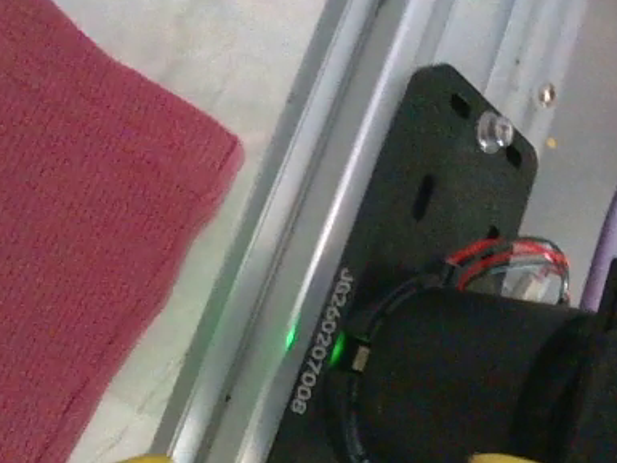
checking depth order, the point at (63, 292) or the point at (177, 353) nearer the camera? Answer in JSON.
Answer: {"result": "point at (63, 292)"}
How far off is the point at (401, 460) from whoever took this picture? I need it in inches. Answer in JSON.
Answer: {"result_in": 6.5}
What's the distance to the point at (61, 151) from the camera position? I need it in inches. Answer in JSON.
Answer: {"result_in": 5.4}
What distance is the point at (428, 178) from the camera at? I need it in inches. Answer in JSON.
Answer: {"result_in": 8.1}
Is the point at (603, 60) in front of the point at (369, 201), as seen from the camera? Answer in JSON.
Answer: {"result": false}
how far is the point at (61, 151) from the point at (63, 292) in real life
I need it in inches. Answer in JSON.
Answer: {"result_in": 1.2}
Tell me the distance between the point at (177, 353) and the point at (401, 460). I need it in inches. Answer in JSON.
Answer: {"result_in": 2.6}
